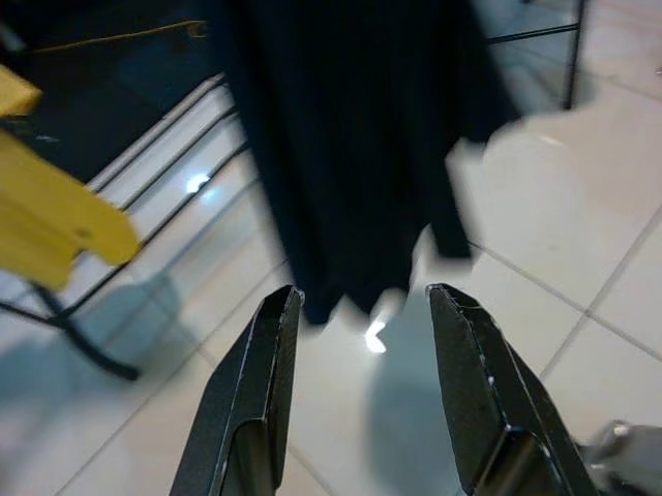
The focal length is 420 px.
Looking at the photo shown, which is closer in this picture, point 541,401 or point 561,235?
point 541,401

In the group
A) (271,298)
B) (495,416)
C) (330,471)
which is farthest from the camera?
(330,471)

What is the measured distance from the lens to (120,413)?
0.832m

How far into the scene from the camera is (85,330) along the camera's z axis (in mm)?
930

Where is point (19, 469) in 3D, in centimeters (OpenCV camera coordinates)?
(-61.8, 44.2, 82.3)

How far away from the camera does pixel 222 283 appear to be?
0.915 meters

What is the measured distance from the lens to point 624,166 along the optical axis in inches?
34.28

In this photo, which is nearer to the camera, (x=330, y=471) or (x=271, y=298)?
(x=271, y=298)

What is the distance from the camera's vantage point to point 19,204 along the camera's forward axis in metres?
0.558

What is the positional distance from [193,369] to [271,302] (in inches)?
32.60

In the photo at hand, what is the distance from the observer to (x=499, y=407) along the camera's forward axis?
69mm

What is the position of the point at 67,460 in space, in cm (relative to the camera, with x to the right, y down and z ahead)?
(-51.8, 42.0, 81.3)

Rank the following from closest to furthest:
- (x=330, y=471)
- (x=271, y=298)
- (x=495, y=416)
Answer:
(x=495, y=416)
(x=271, y=298)
(x=330, y=471)

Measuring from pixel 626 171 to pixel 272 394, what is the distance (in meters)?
1.025

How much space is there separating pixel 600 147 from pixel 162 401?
1055 millimetres

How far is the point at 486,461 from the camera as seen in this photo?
71 millimetres

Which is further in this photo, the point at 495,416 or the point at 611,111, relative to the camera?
the point at 611,111

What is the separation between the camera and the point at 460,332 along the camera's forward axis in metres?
0.088

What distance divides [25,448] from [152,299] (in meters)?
0.373

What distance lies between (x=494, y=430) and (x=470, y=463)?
14mm

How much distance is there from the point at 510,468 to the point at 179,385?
34.30 inches

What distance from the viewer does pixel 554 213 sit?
855 millimetres

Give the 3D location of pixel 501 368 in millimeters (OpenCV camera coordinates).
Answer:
(30, 22, 76)
